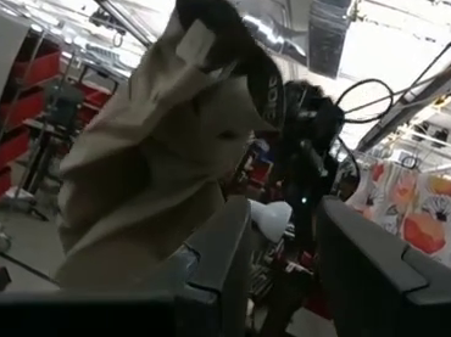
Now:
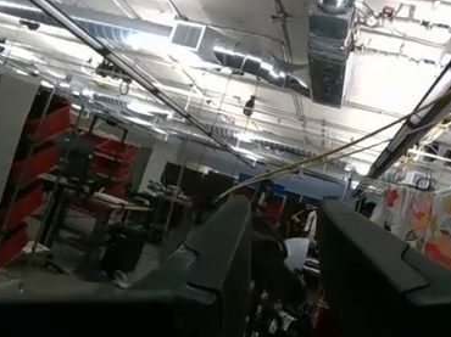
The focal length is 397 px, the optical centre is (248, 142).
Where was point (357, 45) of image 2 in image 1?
[360, 16]
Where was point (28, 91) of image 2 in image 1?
[17, 32]
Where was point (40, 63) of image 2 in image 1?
[32, 6]
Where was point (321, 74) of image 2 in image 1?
[320, 43]
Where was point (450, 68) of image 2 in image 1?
out of view
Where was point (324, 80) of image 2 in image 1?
[323, 49]
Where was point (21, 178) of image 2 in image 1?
[6, 121]
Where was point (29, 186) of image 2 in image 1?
[15, 131]
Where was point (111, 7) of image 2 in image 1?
out of view
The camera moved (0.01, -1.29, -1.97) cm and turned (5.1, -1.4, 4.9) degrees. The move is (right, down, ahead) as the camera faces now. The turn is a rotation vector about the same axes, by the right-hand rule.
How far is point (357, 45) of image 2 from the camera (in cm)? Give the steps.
In image 1: (360, 16)
Lens distortion: small
Corrected for the turn = (360, 16) rotated by (-5.1, 1.4, -4.9) degrees = (358, 44)
Parallax in x = 358 - 357 = 1 px, too small to triangulate
Depth by eye ~ 348.0 cm
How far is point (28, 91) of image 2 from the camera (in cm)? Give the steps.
In image 1: (17, 32)
Lens distortion: small
Corrected for the turn = (17, 32) rotated by (-5.1, 1.4, -4.9) degrees = (27, 89)
Parallax in y = 89 - 91 = -2 px, too small to triangulate
Depth by eye ~ 294.0 cm
